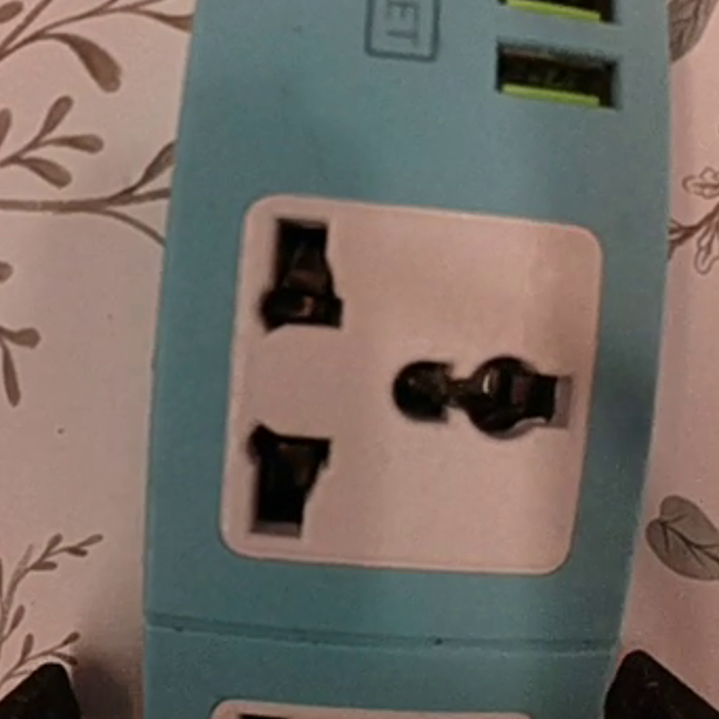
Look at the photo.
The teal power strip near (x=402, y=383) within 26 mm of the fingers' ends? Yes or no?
No.
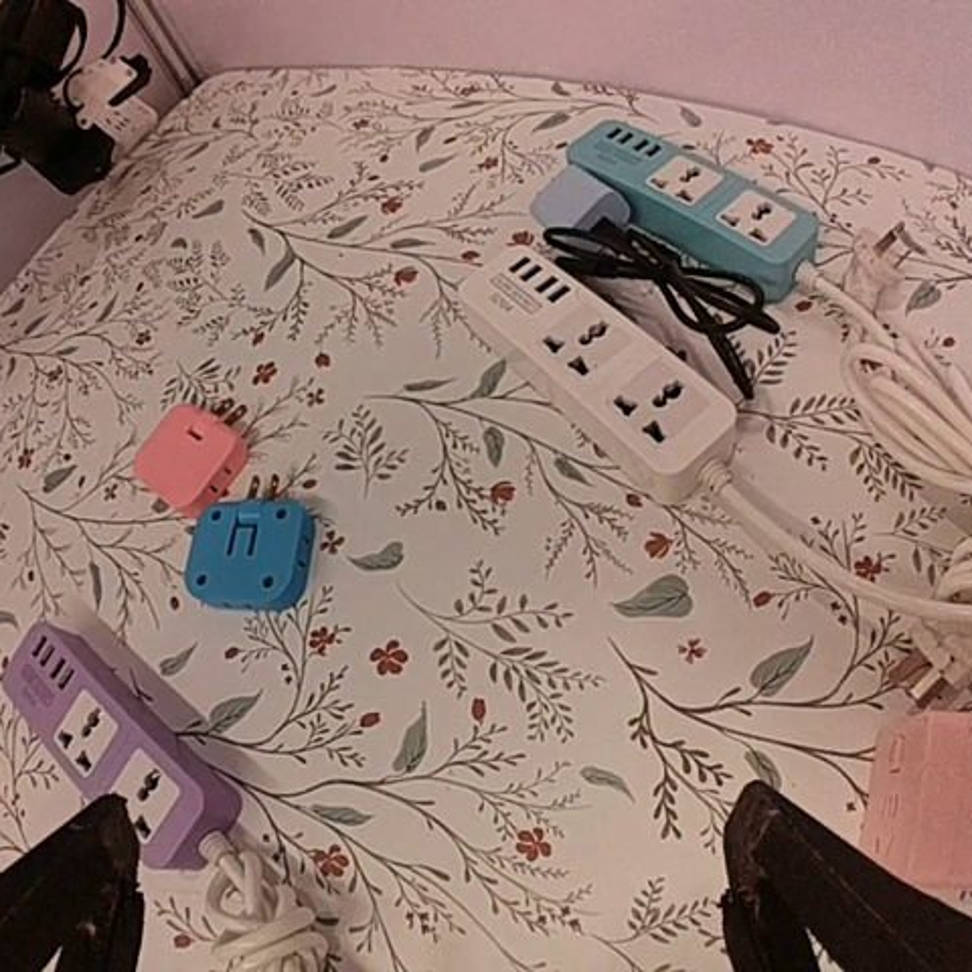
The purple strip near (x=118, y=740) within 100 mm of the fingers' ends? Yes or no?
No.
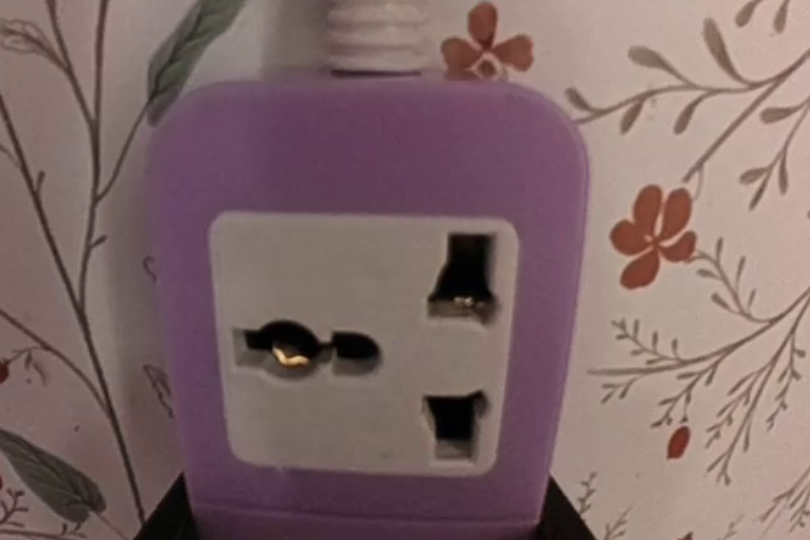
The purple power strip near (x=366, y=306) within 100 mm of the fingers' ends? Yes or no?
Yes.
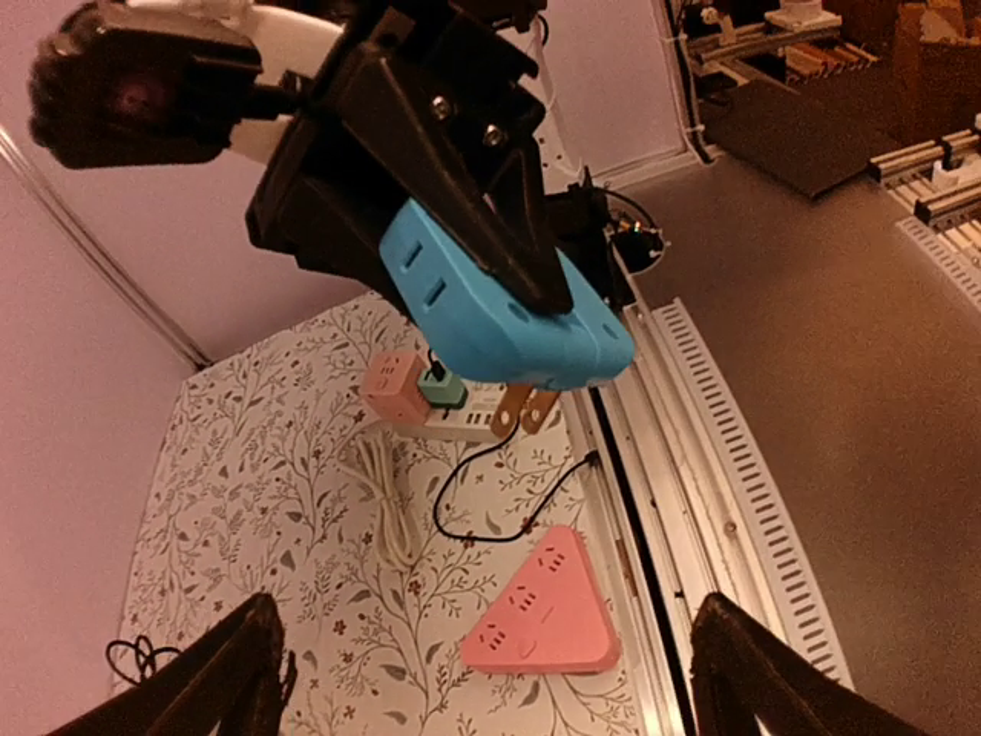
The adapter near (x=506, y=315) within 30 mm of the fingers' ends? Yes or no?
No.
